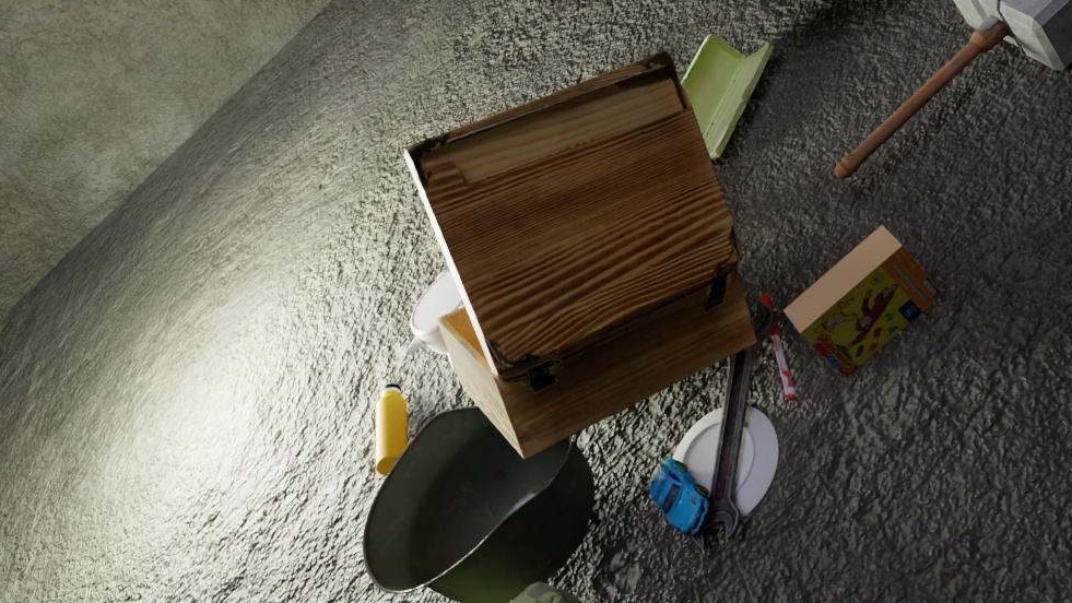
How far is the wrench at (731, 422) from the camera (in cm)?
103.1
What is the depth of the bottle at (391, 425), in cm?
140.6
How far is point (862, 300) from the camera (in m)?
0.957
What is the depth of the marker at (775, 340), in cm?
106.6
